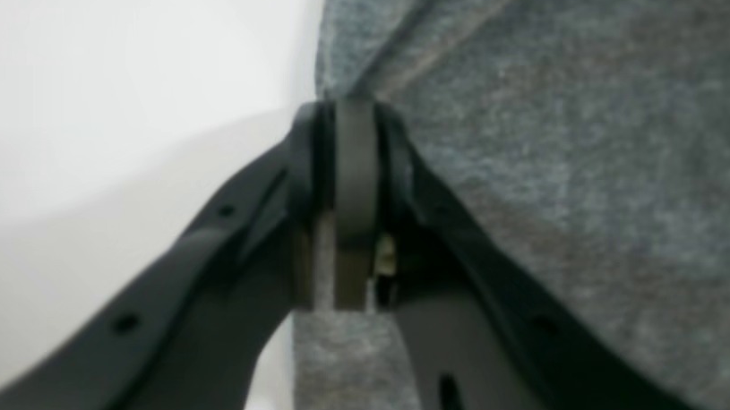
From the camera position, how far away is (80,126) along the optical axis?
13.7cm

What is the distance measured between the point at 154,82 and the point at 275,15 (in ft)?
0.132

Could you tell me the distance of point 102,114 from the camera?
0.437ft

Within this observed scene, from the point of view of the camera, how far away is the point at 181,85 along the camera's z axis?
125 mm

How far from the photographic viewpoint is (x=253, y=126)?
127 millimetres

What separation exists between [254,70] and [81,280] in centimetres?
10.7

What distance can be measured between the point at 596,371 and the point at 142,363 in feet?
0.173

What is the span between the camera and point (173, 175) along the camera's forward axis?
0.139 meters

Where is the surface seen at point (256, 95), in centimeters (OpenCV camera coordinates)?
(-2.8, -2.8, 12.2)

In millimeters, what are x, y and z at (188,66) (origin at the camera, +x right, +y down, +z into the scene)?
(-46, -36, 122)

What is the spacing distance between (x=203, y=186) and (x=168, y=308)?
0.081 metres

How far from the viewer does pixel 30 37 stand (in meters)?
0.124

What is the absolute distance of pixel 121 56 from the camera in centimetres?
12.3

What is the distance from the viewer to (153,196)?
144mm

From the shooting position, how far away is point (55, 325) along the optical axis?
0.185 metres

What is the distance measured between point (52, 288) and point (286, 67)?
5.03 inches

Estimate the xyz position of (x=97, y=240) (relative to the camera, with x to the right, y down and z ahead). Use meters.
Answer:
(-0.088, 0.012, 0.158)
